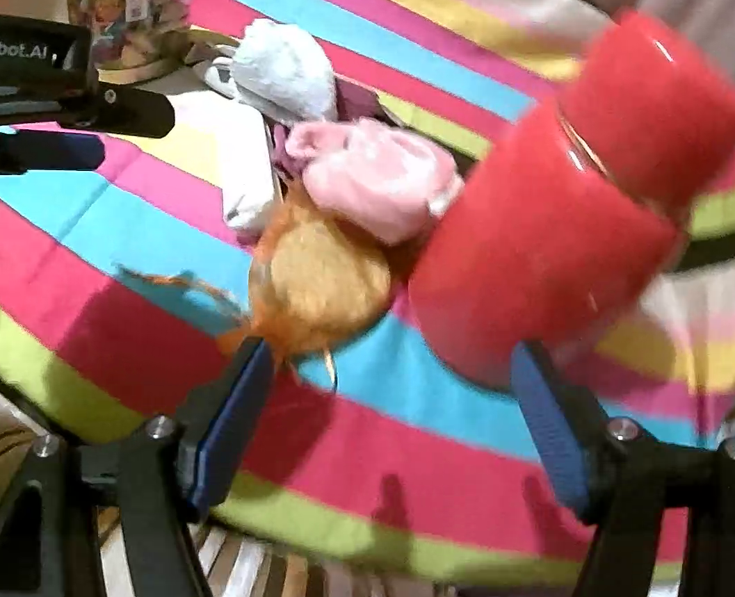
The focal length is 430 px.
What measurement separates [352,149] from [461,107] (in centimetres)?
26.9

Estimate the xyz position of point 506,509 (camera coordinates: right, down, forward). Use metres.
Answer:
(0.085, 0.139, 0.241)

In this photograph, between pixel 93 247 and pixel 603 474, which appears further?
pixel 93 247

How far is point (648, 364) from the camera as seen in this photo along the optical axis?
0.326 metres

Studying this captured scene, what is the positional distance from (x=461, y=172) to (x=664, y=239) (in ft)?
0.845

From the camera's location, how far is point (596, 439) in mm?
75

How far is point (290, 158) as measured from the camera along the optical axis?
0.301 metres

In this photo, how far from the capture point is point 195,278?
10.62 inches

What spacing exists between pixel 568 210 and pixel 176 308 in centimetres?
23.2

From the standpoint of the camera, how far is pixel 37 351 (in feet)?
0.698

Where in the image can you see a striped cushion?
[316,595]

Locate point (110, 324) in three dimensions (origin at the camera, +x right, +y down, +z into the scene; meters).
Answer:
(-0.163, 0.022, 0.238)

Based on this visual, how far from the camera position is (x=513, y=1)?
17.23 inches

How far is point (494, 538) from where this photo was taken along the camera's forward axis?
0.230 meters

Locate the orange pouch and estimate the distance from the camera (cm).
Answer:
(316, 283), 26.7 cm

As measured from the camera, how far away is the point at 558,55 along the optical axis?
474 millimetres

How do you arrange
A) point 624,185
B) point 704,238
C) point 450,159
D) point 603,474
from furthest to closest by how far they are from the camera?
point 704,238 > point 450,159 > point 624,185 > point 603,474

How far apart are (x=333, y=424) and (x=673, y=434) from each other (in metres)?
0.288

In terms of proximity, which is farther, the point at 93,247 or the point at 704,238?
the point at 704,238
